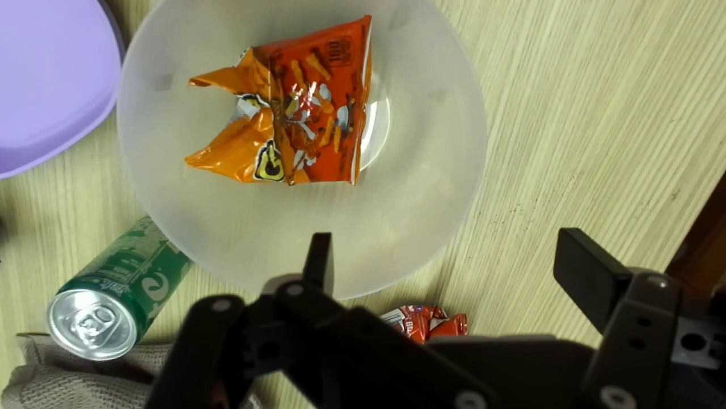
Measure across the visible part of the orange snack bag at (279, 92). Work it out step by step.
True span ≈ 8.2 cm
Edges: (274, 180), (282, 41)
Span in the image = √((282 − 274)² + (180 − 41)²) = 139 px
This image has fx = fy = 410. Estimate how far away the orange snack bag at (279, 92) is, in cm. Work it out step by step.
Distance = focal length × true span / span in the image = 410 × 8.2 / 139 = 24.2 cm
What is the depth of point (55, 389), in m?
0.34
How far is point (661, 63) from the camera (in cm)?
29.2
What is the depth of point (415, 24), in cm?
22.1
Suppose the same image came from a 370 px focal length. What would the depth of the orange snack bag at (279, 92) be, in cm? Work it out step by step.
Distance = focal length × true span / span in the image = 370 × 8.2 / 139 = 21.8 cm
